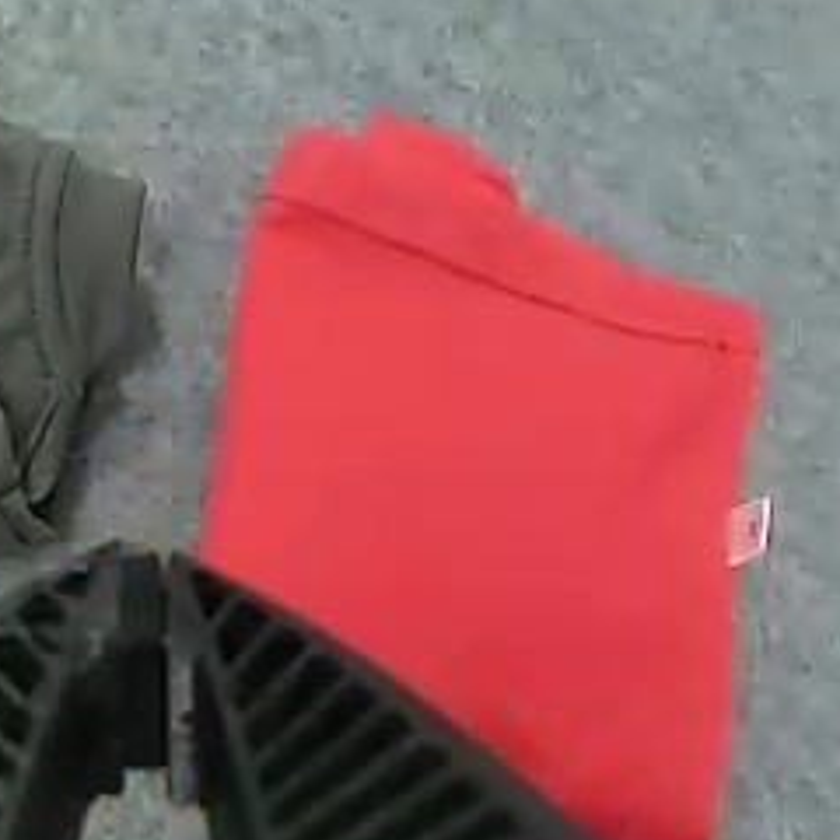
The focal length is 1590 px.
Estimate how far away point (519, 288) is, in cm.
43.3
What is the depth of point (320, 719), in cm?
11.0
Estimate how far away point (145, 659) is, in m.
0.13
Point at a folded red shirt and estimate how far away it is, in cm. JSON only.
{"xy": [474, 463], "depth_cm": 40.4}
